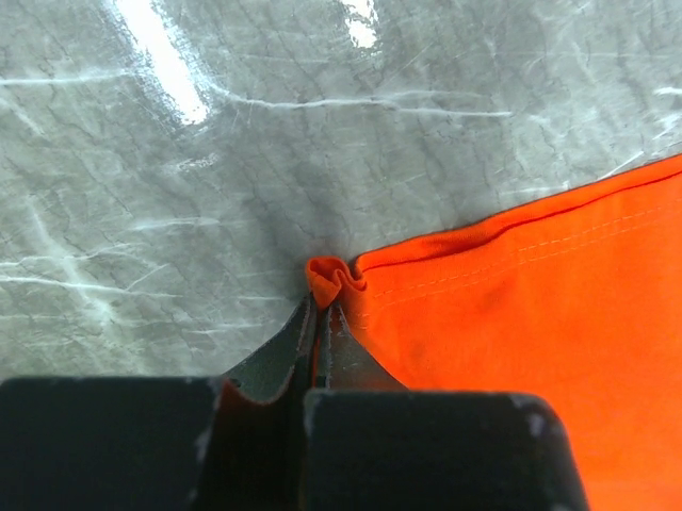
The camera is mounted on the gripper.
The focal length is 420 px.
The point at (338, 360) lies at roughly 90 mm from the camera.
In camera coordinates, the point at (476, 86) has a depth of 125 mm.
The depth of the point at (124, 32) is 109 mm.
From the viewpoint of this photo, the point at (302, 79) is 119 mm away.
Relative to the camera, the point at (471, 129) sits at a depth of 131 mm.
The z-distance from the camera to the point at (623, 349) is 178 mm.
A straight line from the point at (338, 360) to the point at (476, 86) would be 92 mm long.
Relative to the camera, the point at (615, 44) sits at a depth of 124 mm.
